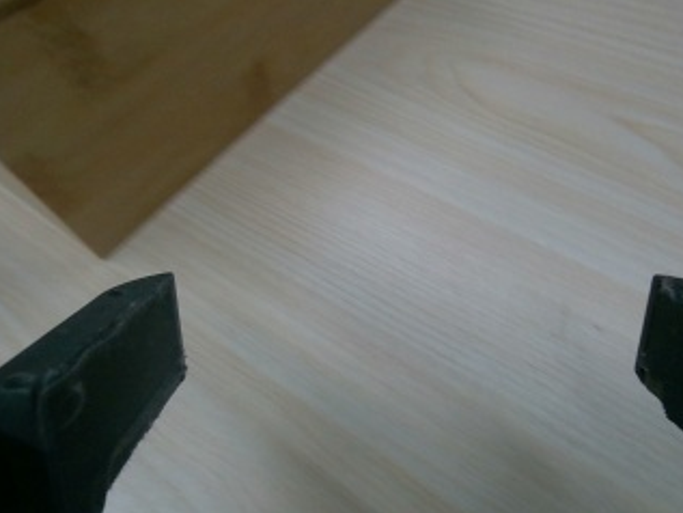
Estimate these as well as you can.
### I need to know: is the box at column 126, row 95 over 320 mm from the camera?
no

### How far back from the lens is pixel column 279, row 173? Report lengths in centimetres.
~17.4 cm

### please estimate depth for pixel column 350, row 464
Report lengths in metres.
~0.119 m

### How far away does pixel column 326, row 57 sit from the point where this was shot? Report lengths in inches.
~8.1 in

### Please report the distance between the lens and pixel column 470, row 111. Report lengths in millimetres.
~182 mm

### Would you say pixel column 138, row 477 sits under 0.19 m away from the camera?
yes

